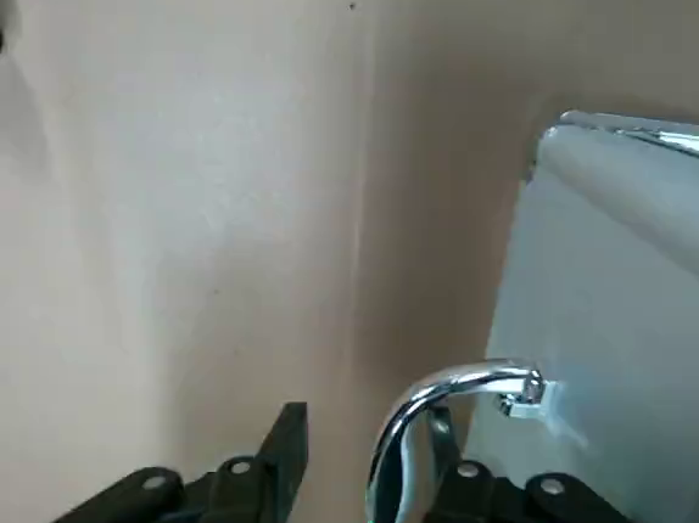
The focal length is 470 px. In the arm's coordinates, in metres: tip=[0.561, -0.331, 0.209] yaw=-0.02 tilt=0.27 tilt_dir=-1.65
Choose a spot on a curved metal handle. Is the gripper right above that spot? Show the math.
Curved metal handle: pixel (457, 378)
Where the gripper would land: (389, 234)
Error right in the picture ≈ 0.030 m
Error up in the picture ≈ 0.011 m (as if seen from straight overhead; perspective puts the point's pixel below the landing spot)
Picture right, in the arm's axes = (cos(yaw), sin(yaw)) = (cos(-0.02), sin(-0.02)) = (1.000, -0.020)
Picture up, in the arm's axes = (-sin(yaw), cos(yaw)) = (0.020, 1.000)
Move = error right · picture right + error up · picture up = 0.030 · (1.000, -0.020) + 0.011 · (0.020, 1.000) = (0.030, 0.010) m
Target = tip + move = (0.561, -0.331) + (0.030, 0.010) = (0.591, -0.321) m
Length of the move = √(0.030² + 0.010²) = 0.032 m
Lined up (within 0.02 m)? 0.032 ≥ 0.02, so no
